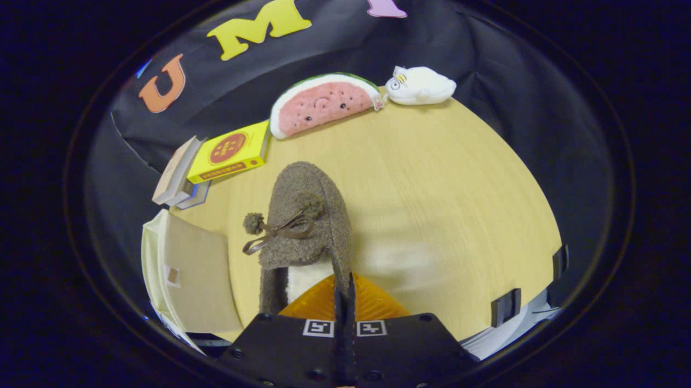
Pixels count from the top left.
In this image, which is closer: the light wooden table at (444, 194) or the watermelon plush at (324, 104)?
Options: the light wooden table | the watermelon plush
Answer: the light wooden table
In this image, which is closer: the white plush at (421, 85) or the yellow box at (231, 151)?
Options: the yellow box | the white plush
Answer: the white plush
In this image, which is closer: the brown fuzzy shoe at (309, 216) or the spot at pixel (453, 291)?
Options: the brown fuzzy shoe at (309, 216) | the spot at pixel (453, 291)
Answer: the brown fuzzy shoe at (309, 216)
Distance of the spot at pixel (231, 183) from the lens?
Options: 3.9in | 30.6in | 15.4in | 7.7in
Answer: 15.4in
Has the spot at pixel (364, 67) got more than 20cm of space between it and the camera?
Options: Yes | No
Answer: Yes
